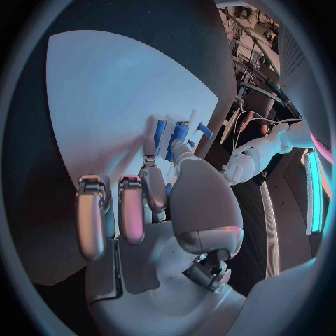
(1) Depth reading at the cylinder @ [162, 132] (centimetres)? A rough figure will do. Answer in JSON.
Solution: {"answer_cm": 13}
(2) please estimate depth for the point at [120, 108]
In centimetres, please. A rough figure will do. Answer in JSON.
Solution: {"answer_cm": 8}
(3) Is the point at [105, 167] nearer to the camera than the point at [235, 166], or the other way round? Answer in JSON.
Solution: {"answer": "point at [105, 167]"}
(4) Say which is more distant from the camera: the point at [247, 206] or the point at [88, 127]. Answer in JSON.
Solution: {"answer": "point at [247, 206]"}
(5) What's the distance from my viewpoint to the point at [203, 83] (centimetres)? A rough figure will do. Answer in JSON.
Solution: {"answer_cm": 16}
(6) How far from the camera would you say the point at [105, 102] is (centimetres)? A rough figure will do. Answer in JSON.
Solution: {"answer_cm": 7}
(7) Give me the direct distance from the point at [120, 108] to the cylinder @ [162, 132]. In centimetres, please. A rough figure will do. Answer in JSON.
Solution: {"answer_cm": 6}
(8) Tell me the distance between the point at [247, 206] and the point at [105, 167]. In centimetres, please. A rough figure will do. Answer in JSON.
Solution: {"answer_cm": 216}
